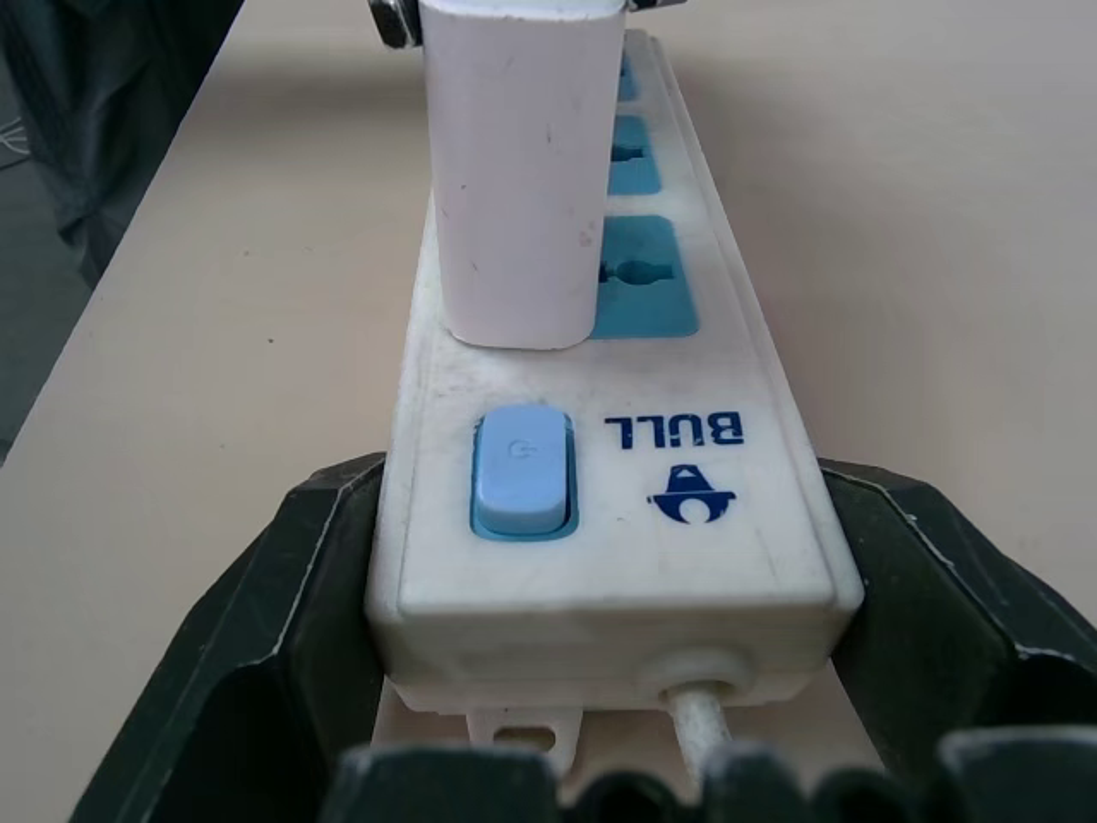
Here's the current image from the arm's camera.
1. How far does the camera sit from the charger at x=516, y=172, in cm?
8.0 centimeters
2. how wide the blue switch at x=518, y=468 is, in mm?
11 millimeters
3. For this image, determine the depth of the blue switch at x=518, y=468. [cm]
8.0 centimeters
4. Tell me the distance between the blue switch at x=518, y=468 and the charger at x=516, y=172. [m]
0.035 meters
